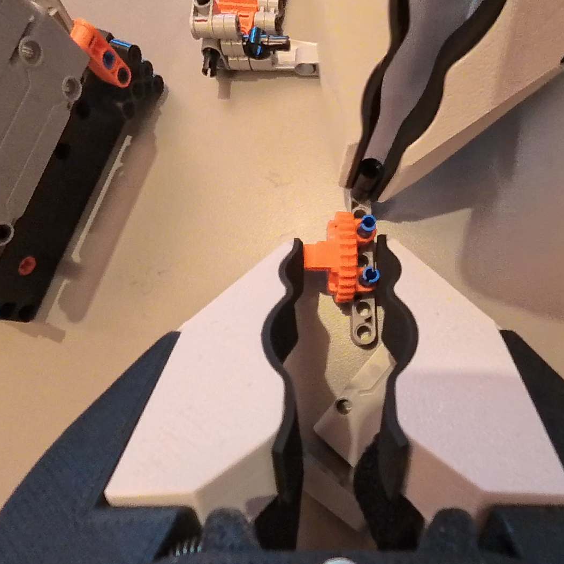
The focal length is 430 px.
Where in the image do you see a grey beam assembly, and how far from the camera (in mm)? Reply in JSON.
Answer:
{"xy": [366, 322], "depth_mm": 142}

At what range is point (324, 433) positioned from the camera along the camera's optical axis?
13.8cm

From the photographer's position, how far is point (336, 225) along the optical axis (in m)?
0.132

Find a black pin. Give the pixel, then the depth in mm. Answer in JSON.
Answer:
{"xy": [367, 173], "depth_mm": 134}

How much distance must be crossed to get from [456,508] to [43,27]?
150 mm

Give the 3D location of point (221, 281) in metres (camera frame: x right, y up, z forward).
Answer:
(-0.020, 0.000, 0.161)

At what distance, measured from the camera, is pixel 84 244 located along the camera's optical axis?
175 mm

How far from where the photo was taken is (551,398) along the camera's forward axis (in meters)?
0.071

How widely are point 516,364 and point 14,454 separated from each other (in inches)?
6.70

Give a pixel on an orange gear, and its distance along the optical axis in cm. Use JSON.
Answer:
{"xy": [343, 259], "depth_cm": 12.6}

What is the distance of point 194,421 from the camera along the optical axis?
0.076 m

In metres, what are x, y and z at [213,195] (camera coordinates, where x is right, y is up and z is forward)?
(-0.024, 0.032, 0.168)

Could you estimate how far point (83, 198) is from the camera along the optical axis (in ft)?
0.570

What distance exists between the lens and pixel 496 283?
0.458 feet

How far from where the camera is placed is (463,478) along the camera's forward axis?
0.061m
